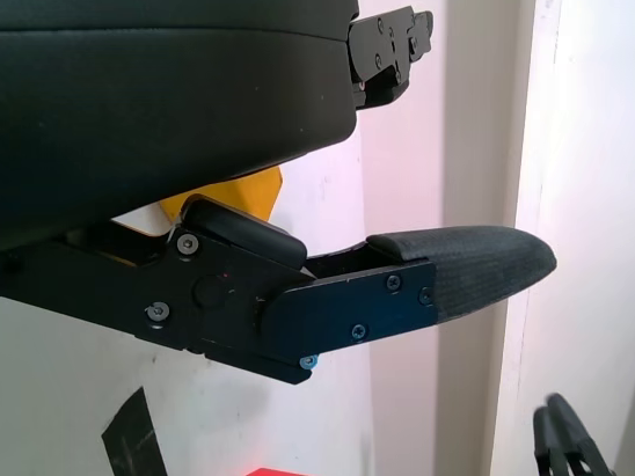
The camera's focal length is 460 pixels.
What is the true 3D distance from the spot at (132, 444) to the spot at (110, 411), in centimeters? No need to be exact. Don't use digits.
Two centimetres.

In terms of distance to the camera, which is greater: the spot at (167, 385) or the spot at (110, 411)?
The spot at (167, 385).

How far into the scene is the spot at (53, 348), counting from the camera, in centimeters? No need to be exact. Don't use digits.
Fifteen centimetres.

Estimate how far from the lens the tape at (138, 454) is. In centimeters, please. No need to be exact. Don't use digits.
Twenty centimetres.

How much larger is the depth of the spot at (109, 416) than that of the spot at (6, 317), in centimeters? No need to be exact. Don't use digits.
Four centimetres.

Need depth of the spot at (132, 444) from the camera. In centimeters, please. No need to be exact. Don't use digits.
Nineteen centimetres.

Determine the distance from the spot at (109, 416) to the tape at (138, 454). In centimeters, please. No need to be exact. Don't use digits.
Three centimetres.

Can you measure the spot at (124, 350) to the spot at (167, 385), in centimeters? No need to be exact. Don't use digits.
Four centimetres.

